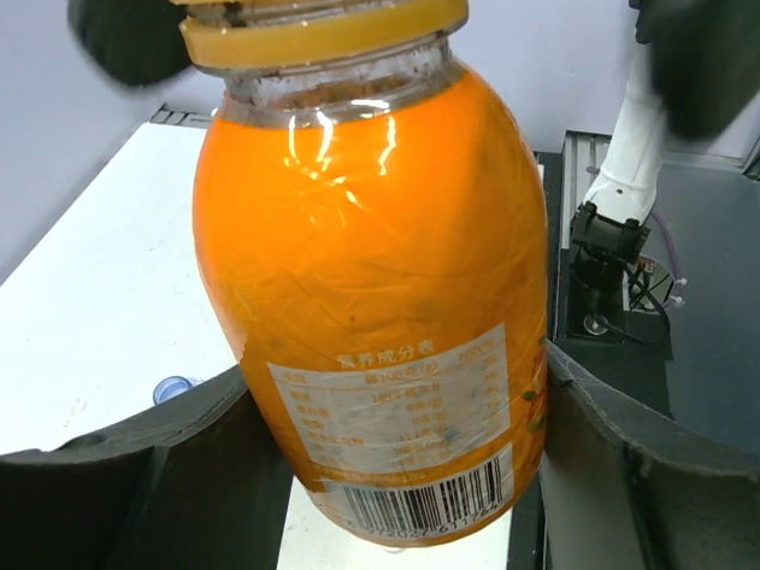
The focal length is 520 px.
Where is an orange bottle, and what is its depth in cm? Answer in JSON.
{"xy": [371, 223], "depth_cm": 6.8}
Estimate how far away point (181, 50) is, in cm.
8.5
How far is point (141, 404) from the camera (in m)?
0.586
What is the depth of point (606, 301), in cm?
65.7
